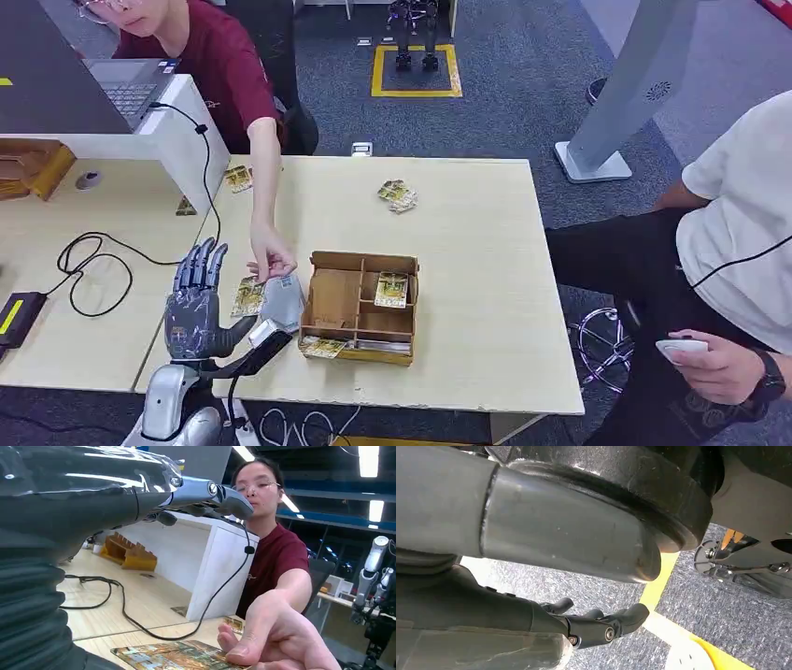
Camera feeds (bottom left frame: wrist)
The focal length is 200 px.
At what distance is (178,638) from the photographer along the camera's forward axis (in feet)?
1.224

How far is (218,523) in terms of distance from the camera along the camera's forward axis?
1.457 ft
